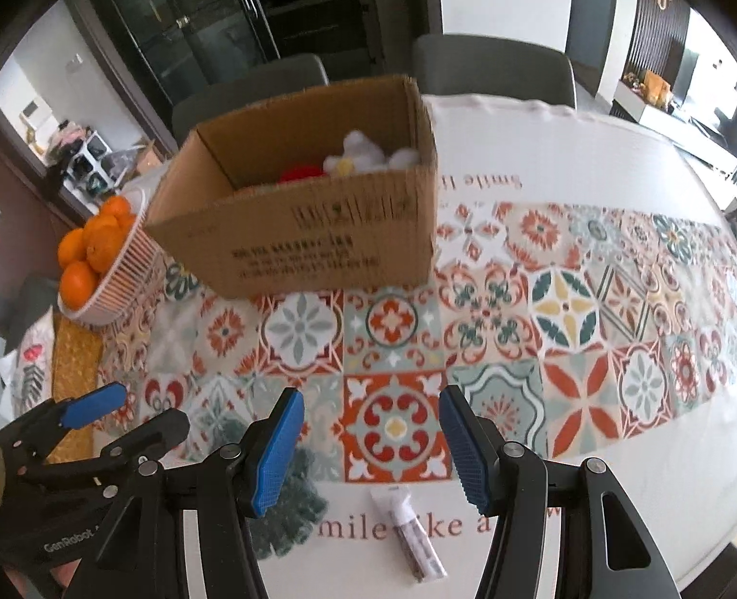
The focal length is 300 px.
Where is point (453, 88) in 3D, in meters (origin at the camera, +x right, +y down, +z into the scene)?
(0.166, -0.422, 0.463)

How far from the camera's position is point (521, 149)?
1.196 feet

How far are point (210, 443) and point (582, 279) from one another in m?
0.44

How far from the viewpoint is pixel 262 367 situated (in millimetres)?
281

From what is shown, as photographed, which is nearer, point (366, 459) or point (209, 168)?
point (366, 459)

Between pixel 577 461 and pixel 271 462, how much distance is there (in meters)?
0.27

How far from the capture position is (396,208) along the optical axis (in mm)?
186

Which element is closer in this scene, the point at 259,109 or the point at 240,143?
the point at 259,109

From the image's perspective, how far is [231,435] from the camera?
8.94 inches

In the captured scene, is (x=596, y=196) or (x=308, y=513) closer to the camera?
(x=308, y=513)

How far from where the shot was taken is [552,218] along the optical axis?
304mm

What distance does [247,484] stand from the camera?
2.53 inches

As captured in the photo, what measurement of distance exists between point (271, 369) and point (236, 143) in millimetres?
248

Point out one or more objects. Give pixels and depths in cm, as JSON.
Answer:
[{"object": "patterned cloth", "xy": [534, 321], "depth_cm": 25.7}, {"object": "small white tube", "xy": [413, 533], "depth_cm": 18.3}]

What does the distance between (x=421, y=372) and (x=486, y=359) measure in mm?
61

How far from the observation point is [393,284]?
289 millimetres

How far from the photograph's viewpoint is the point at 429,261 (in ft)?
0.81

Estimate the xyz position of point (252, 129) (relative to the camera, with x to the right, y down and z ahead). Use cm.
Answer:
(-12.2, -18.2, 26.1)
